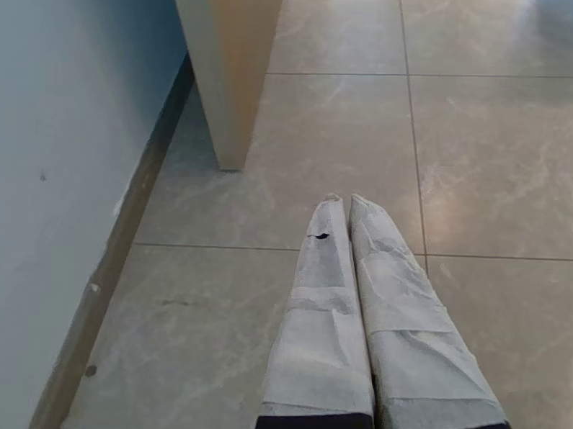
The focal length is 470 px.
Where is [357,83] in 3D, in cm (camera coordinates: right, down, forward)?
(19.3, -35.6, 130.3)

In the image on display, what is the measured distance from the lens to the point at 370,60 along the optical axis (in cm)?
137.3

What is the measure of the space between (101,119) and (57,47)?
162 millimetres

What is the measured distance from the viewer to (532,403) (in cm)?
71.7

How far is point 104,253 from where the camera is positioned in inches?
35.26

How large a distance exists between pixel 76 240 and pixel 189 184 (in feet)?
1.090

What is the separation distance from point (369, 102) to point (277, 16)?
1.665 ft

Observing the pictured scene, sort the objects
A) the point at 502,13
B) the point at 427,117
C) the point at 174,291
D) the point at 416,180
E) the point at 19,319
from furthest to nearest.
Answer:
the point at 502,13 > the point at 427,117 > the point at 416,180 > the point at 174,291 > the point at 19,319

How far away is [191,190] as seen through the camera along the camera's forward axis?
1.076 m

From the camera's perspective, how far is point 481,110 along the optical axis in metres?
1.199

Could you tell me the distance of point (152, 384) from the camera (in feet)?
2.575

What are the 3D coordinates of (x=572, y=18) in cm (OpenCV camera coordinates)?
(89.5, -61.5, 146.5)

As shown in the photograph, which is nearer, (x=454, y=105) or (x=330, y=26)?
(x=454, y=105)

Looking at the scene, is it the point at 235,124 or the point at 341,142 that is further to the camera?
the point at 341,142

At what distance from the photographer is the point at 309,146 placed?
3.773 feet

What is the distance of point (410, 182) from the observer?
104.8 cm

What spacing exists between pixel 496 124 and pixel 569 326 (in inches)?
21.79

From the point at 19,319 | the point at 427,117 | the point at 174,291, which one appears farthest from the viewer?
the point at 427,117

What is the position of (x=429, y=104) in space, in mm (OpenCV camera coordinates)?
(371, -286, 1226)

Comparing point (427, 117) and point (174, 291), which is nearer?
point (174, 291)

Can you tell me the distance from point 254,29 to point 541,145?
2.436 feet

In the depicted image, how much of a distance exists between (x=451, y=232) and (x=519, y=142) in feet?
1.134

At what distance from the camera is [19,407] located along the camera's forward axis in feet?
2.186
